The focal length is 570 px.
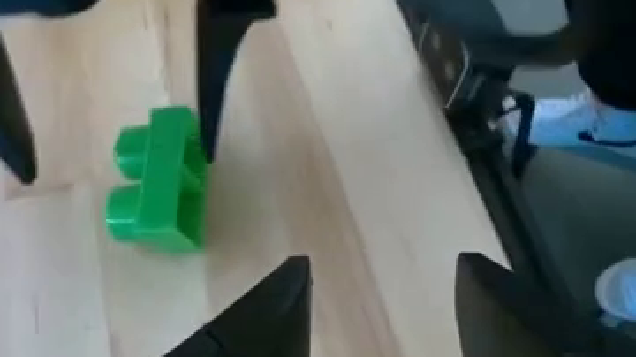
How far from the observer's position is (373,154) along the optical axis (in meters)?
0.29

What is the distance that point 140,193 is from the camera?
25.5 centimetres

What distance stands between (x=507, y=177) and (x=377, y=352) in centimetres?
10.9

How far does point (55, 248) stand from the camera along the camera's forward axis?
279mm

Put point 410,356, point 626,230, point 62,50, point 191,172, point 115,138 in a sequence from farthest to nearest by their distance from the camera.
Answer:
point 626,230 > point 62,50 > point 115,138 > point 191,172 > point 410,356

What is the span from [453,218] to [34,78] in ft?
0.79

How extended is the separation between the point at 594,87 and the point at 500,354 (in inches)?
36.34

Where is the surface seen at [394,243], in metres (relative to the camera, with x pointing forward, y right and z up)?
(0.274, 0.037, -0.031)

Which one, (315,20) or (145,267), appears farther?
(315,20)

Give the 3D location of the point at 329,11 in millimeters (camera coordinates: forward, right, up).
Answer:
(337, 7, 98)

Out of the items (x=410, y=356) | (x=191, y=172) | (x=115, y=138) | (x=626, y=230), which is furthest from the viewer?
(x=626, y=230)

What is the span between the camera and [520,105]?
0.866 ft

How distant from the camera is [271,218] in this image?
282 millimetres

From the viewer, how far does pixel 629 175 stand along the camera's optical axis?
3.808 ft

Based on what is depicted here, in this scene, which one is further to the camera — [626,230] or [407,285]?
[626,230]

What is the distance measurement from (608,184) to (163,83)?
3.556ft

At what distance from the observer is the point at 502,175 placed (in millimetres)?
287

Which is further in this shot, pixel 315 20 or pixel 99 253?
pixel 315 20

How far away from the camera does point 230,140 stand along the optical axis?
11.87 inches

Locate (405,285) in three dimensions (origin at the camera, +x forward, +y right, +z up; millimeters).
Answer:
(265, 41, -50)

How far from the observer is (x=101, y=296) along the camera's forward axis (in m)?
0.27

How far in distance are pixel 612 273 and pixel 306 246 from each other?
829mm

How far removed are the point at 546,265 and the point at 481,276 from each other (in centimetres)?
19.2
